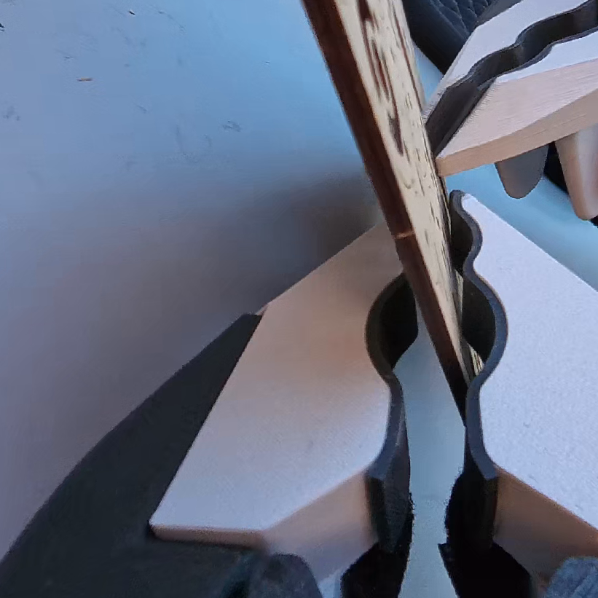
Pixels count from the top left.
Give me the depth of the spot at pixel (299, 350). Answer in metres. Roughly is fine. Looks like 0.09 metres.
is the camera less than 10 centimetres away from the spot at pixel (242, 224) nope
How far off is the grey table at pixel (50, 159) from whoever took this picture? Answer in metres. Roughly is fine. Somewhere near 0.17 metres.
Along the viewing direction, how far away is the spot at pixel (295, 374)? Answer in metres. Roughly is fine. I'd say 0.09 metres.
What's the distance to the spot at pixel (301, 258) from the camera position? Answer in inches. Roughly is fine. It's roughly 8 inches from the lens.
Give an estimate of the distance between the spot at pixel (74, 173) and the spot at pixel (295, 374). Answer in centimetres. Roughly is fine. I get 11 centimetres.
